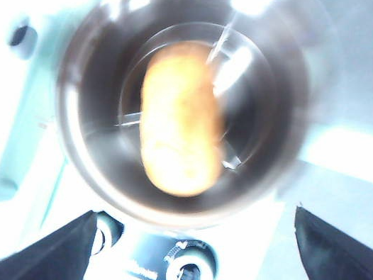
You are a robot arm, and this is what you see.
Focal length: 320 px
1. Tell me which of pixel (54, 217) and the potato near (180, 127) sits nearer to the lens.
In this photo, of pixel (54, 217) and the potato near (180, 127), the one closer to the camera is the potato near (180, 127).
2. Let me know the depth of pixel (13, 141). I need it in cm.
Looking through the camera, pixel (13, 141) is about 23.3 centimeters away.
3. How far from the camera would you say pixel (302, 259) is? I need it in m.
Looking through the camera, pixel (302, 259) is about 0.113 meters away.
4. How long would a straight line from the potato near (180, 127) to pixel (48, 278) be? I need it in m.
A string stretched from the potato near (180, 127) to pixel (48, 278) would measure 0.113 meters.
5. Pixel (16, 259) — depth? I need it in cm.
From where the picture was taken, pixel (16, 259) is about 8.6 centimeters away.
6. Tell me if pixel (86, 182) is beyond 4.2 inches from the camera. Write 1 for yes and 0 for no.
1
